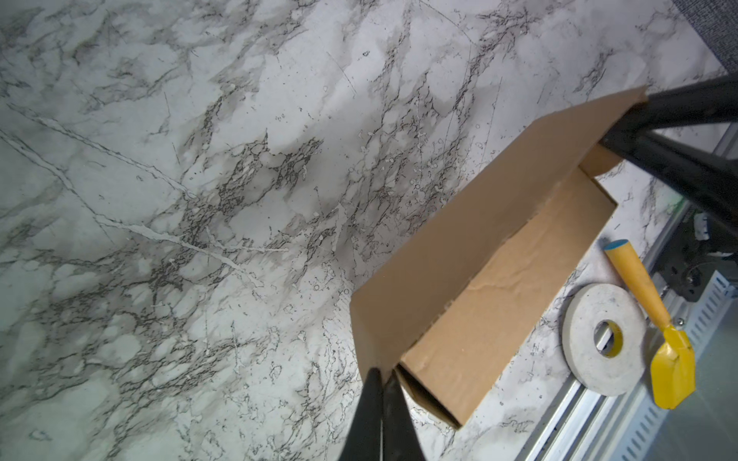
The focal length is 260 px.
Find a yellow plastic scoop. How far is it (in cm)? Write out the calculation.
Position in the image: (672, 365)
Edges: (629, 242), (682, 400)
Span in pixels = sqrt((682 - 629)**2 + (400 - 242)**2) = 167 px
Actual span ~ 19.6 cm
Depth = focal length * actual span / span in pixels = 260 * 19.6 / 167 = 30.5 cm
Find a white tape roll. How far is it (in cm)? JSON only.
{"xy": [600, 303], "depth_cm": 31.0}
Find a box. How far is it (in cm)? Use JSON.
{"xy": [488, 306], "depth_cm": 13.5}
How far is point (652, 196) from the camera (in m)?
0.36
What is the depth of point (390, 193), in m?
0.29
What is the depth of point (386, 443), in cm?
6.3
